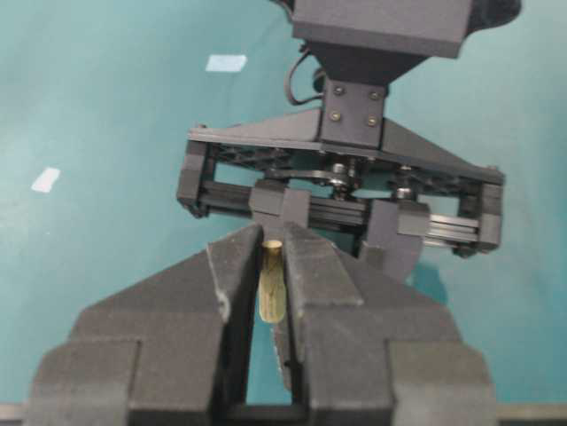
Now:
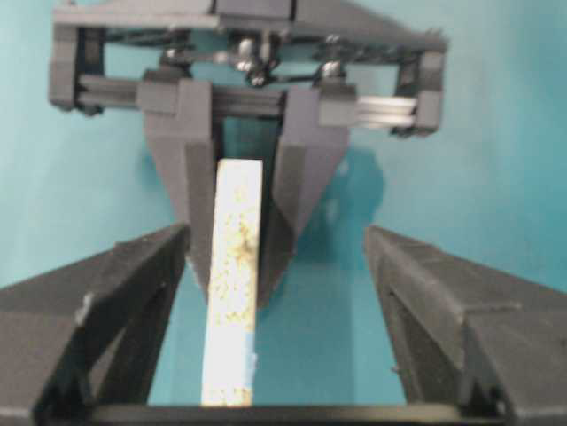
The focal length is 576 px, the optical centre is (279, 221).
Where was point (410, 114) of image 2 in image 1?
[473, 232]
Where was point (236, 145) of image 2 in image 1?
hidden
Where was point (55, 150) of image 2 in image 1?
[159, 245]
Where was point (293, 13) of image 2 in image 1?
[380, 144]
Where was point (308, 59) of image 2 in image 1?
[384, 185]
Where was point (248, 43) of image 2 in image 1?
[340, 165]
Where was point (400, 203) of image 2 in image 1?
[461, 315]
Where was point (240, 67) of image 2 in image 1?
[334, 182]
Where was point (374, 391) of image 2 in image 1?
out of view
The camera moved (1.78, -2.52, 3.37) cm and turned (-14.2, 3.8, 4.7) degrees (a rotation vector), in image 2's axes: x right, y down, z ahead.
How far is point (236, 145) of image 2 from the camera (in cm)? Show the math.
In image 1: hidden, so can't triangulate
Depth by eye ≈ 28.0 cm
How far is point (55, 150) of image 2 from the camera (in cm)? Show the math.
In image 1: (159, 245)
Lens distortion: small
Corrected for the turn = (159, 245) rotated by (14.2, -3.8, -4.7) degrees = (112, 112)
Shift in x = 112 - 55 = 57 px
Pixels from centre = 112 - 279 = -167 px
Depth = (focal length · move right - pixels from centre · move ahead) / shift = (576 · 1.78 - (-167) · 3.37) / 57 = (1025.28 - (-562.79)) / 57 = 1588.07 / 57 = 27.9 cm
